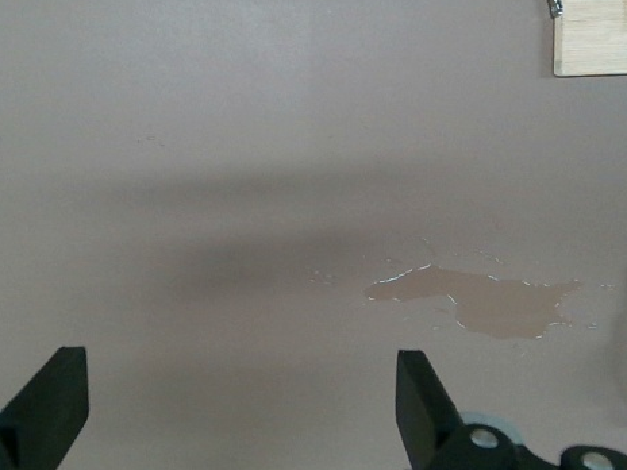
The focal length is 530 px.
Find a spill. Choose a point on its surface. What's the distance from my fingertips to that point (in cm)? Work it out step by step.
Where the fingertips would meet: pixel (244, 361), depth ≈ 16.4 cm
Spill: pixel (496, 307), depth ≈ 57.5 cm
Forward = object depth - fingertip depth = 57.5 - 16.4 = 41.1 cm
Right of the fingertips ≈ 25.2 cm
Down from the fingertips ≈ 9.6 cm
Distance = √(forward² + right² + down²) = √(41.1² + 25.2² + 9.6²) = 49.2 cm
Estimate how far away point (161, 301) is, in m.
0.559
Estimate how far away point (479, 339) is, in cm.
58.0
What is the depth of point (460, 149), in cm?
54.6
